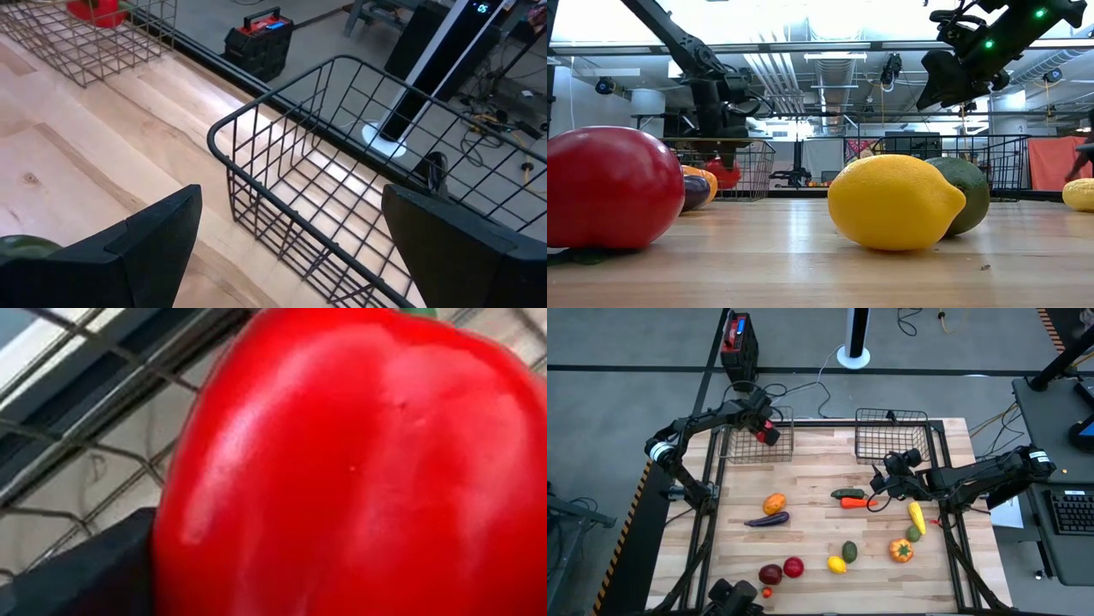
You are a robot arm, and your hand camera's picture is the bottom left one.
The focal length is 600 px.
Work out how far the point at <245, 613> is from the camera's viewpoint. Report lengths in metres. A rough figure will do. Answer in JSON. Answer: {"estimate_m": 0.09}
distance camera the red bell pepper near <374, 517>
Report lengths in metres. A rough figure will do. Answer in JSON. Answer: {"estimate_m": 0.08}
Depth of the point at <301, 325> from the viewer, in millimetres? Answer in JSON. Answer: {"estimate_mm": 86}
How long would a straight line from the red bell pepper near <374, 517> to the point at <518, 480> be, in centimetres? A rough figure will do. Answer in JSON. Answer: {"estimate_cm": 2}
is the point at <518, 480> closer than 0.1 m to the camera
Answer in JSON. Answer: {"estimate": true}
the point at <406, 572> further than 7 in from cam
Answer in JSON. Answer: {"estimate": false}
